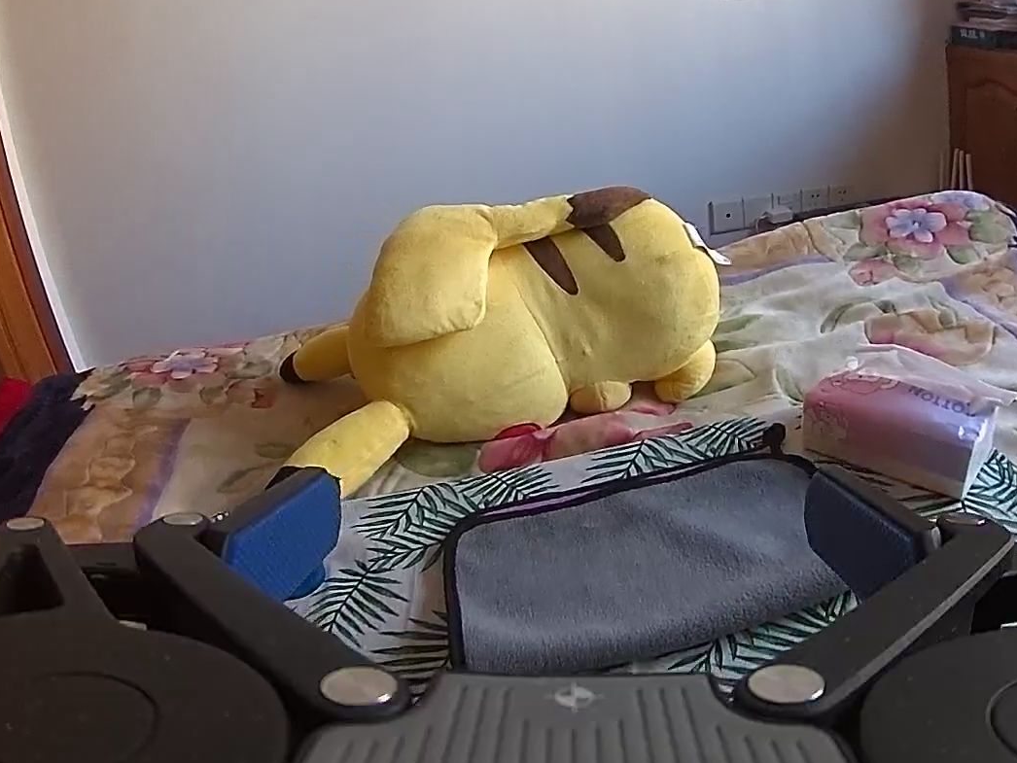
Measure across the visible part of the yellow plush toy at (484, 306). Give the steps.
Actual size ≈ 22.2 cm
Opposite edges: (456, 206), (517, 423)
Size in pixels = √((517 - 456)² + (423 - 206)²) = 225 px
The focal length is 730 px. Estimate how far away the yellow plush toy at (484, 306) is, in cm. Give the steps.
Distance from the camera = focal length · actual size / size in pixels = 730 · 22.2 / 225 = 72.0 cm
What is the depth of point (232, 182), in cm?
158.4
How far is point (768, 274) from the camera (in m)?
0.97
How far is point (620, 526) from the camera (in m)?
0.53
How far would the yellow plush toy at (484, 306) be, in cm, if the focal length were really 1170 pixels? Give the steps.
Distance from the camera = focal length · actual size / size in pixels = 1170 · 22.2 / 225 = 115.4 cm
